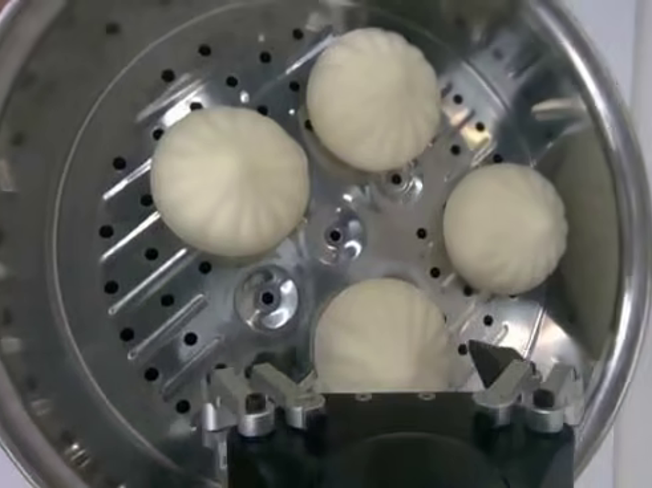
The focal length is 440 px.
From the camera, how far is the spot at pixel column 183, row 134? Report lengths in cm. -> 20.5 centimeters
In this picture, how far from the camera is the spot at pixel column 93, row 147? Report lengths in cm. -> 23.3 centimeters
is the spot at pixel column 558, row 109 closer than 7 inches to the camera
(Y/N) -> N
